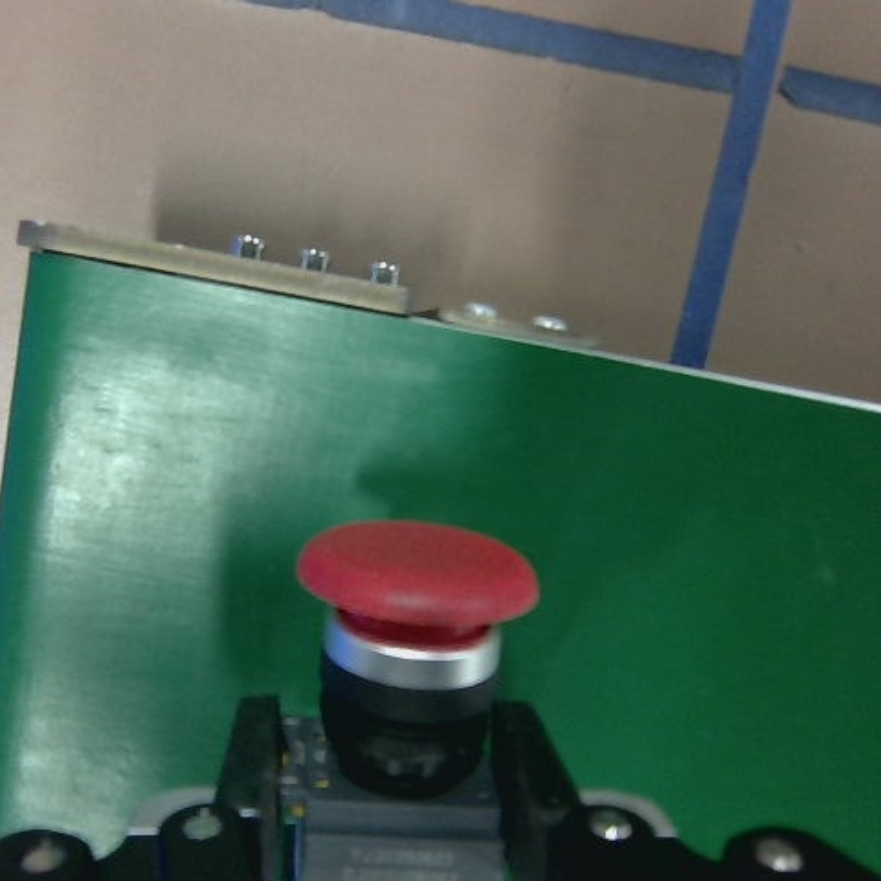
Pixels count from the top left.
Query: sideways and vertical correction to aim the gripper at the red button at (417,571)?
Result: 0.2 centimeters right and 3.7 centimeters up.
